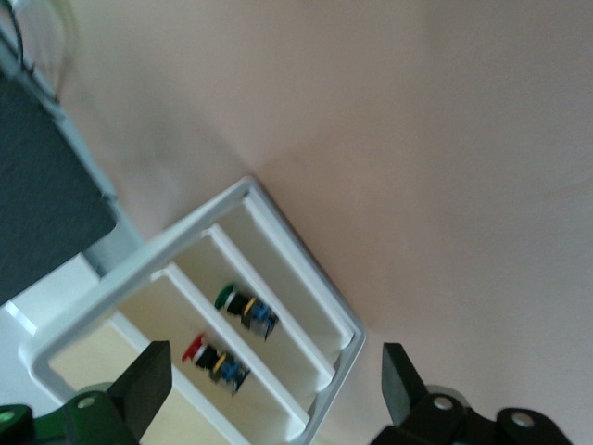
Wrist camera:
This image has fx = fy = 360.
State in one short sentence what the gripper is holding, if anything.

The gripper isn't holding anything.

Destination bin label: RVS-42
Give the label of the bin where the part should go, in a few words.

RVS-42

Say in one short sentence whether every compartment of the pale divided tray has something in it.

No, some of the compartments are empty.

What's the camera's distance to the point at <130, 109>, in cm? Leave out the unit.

52.5

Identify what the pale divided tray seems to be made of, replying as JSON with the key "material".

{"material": "plastic"}

